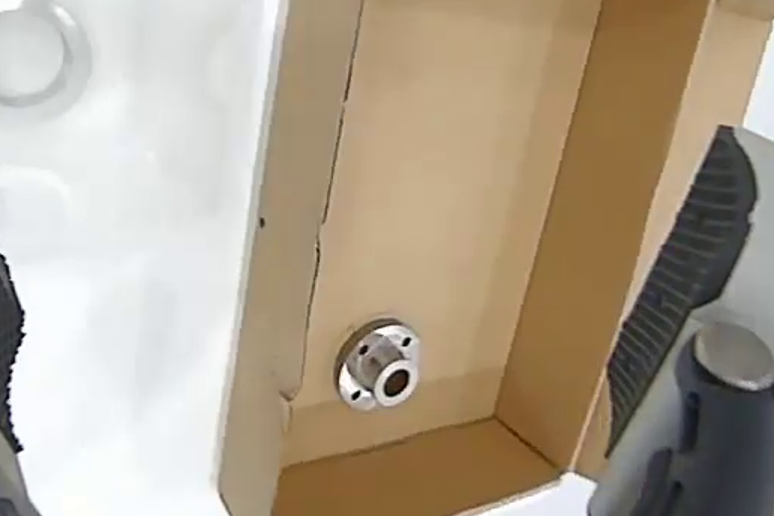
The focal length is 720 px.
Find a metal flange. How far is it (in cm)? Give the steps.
Pixel: (374, 365)
Opposite edges: (378, 318), (378, 408)
Size in the image = 408 - 318 = 90 px
Actual size ~ 5.0 cm
Depth = focal length * actual size / size in the image = 720 * 5.0 / 90 = 40.0 cm
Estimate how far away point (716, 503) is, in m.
0.069
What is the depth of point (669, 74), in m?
0.398
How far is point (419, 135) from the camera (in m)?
0.388
